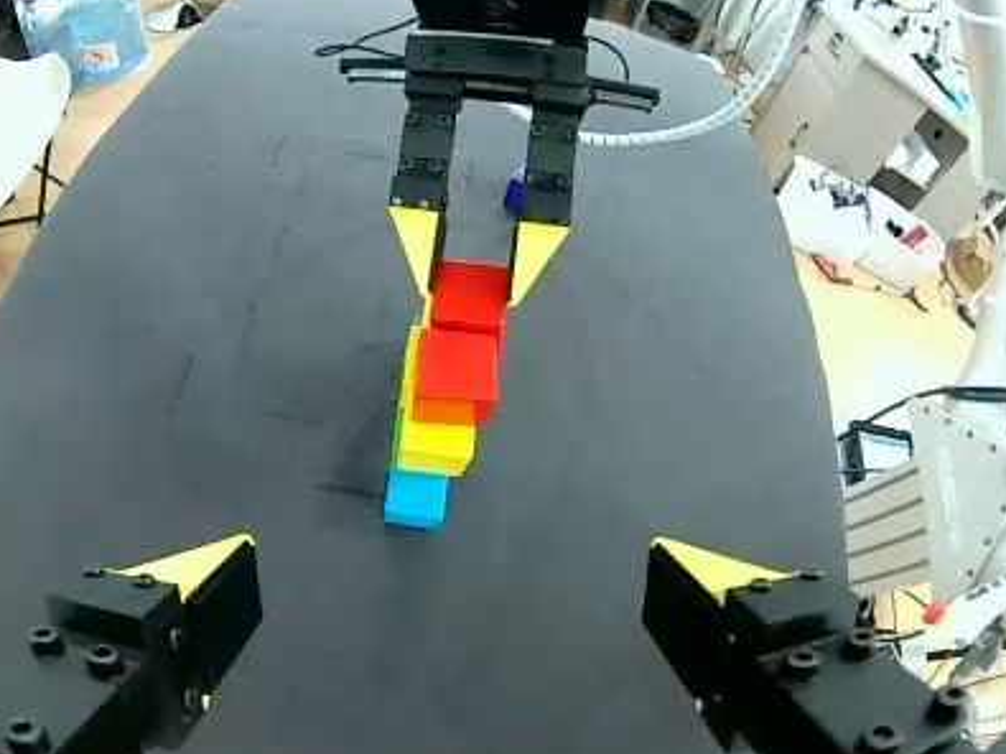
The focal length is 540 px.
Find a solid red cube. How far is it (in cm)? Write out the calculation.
Pixel: (472, 289)
Edges: (434, 297), (505, 306)
Apparent size = √((505 - 434)² + (306 - 297)²) = 72 px
Actual size ≈ 3.1 cm
Depth = focal length × actual size / apparent size = 540 × 3.1 / 72 = 23.2 cm
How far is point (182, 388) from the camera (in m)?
0.306
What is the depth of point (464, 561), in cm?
28.6
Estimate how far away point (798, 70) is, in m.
1.580
